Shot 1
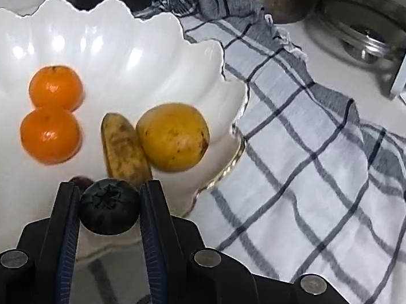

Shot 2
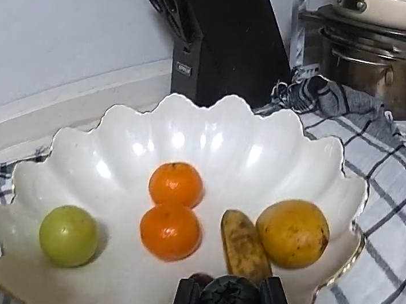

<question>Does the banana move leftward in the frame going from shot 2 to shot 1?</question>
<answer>yes</answer>
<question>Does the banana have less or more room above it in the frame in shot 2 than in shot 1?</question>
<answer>more</answer>
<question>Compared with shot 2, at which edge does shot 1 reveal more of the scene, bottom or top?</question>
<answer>bottom</answer>
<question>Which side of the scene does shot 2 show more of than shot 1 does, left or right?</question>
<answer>left</answer>
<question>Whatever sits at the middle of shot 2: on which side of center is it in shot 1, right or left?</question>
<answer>left</answer>
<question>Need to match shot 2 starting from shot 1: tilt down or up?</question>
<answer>up</answer>
